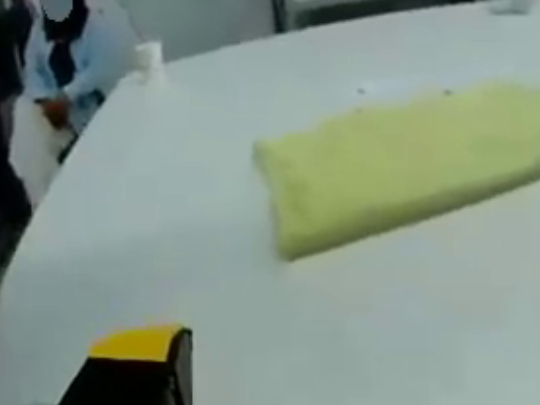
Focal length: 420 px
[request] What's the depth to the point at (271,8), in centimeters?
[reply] 254.7 centimeters.
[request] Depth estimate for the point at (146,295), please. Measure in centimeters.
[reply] 32.0 centimeters.
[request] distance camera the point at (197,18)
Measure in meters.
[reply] 1.301 meters.
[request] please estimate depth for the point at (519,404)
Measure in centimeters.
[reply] 16.6 centimeters.
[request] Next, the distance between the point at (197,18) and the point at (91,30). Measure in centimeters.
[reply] 77.0 centimeters.
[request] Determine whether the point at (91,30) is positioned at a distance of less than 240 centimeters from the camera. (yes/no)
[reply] Yes.
